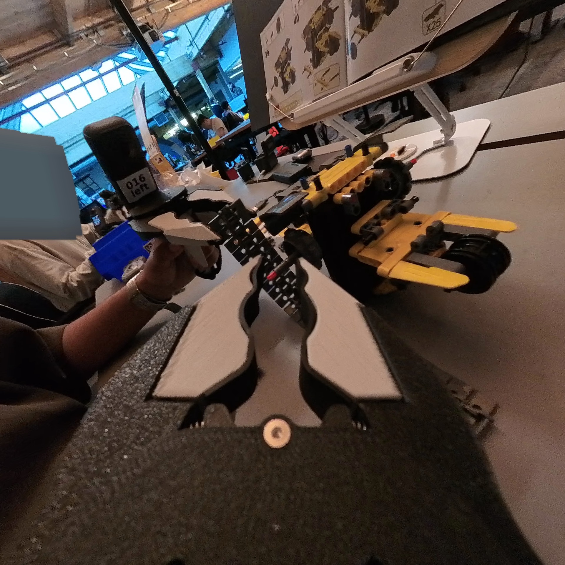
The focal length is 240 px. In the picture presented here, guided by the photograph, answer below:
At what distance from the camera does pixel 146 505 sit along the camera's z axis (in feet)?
0.138

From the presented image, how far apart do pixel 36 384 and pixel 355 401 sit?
38.6 cm

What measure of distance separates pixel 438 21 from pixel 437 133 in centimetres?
23.4

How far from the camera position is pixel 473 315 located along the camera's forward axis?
0.178 m

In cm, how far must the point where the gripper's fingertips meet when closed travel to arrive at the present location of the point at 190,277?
22.6

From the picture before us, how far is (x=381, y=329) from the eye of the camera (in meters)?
0.084

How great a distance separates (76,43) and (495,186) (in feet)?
23.879

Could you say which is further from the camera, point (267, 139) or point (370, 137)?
point (267, 139)

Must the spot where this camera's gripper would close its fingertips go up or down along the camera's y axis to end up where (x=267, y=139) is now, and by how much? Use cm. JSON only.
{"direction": "up", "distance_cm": 43.1}

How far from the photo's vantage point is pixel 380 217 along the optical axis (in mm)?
174

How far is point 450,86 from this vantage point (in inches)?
103.24

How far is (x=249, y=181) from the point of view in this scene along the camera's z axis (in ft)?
2.683

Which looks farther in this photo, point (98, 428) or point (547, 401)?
point (547, 401)

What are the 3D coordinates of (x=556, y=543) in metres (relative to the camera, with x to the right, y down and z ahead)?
(0.115, 0.110, 0.100)

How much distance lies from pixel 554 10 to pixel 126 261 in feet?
15.767

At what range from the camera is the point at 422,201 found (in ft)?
0.998

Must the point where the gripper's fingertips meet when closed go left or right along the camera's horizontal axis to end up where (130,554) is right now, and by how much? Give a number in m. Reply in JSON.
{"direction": "left", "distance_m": 0.024}

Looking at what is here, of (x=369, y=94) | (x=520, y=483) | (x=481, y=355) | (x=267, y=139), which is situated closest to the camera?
(x=520, y=483)

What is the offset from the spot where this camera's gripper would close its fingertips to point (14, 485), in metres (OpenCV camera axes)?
(-0.238, 0.195, 0.058)

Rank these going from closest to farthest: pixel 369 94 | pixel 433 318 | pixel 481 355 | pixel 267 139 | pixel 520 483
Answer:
pixel 520 483 < pixel 481 355 < pixel 433 318 < pixel 369 94 < pixel 267 139

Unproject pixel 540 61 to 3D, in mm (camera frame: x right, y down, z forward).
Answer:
(2285, -1957, 2097)

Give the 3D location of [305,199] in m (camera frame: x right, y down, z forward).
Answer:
(0.015, -0.057, 0.163)

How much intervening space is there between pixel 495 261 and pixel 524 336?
69 millimetres

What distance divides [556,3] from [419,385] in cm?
161.8

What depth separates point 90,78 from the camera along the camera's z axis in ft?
15.971

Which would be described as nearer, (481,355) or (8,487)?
(481,355)

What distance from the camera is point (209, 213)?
10.57 inches
